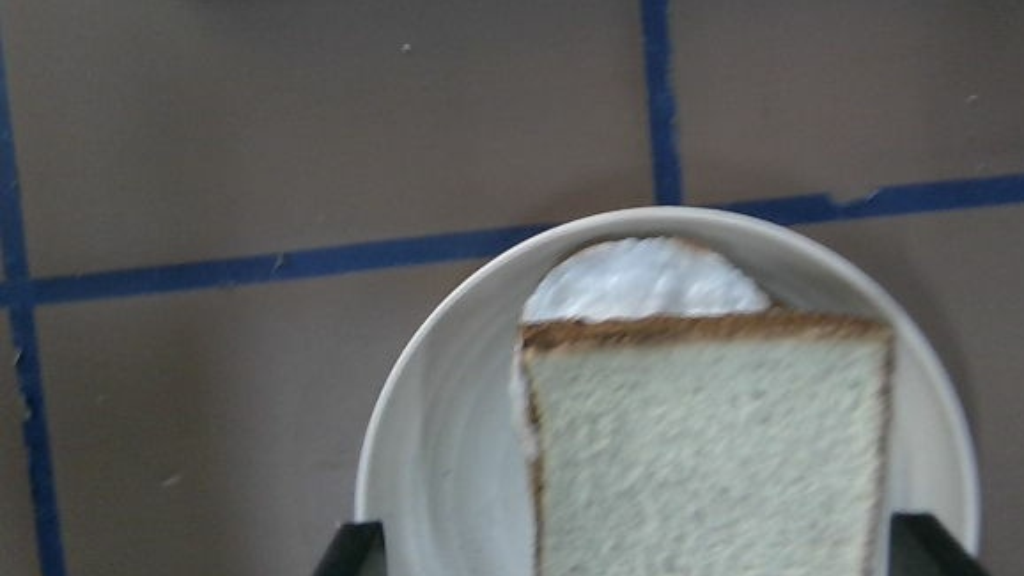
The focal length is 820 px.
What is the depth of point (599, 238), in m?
0.26
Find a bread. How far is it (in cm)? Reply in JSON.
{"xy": [705, 459], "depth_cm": 24.2}
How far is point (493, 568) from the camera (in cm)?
28.8
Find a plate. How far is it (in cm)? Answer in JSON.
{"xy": [443, 475], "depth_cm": 28.5}
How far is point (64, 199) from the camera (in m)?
0.30
